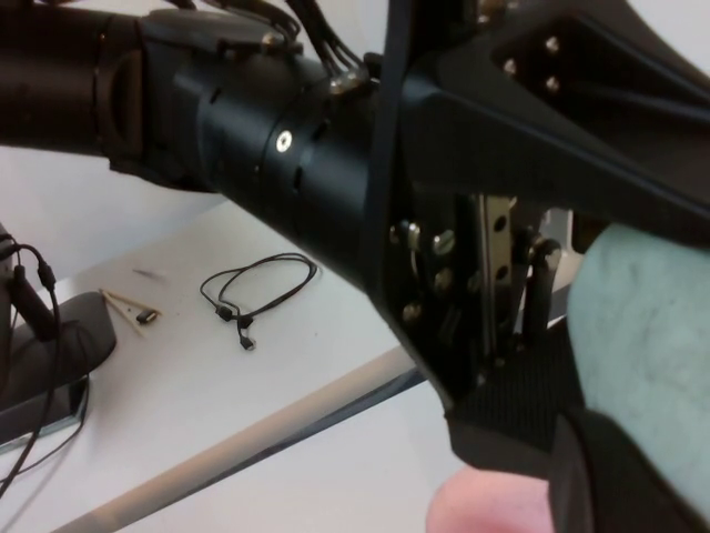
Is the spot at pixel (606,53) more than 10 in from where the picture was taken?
no

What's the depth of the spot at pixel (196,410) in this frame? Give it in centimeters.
69.0 cm

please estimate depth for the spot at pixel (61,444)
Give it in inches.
28.5 in

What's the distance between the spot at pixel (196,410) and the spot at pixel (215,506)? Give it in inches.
5.9 in

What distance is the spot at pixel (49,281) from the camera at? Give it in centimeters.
85.9 cm

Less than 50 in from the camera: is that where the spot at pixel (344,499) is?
yes

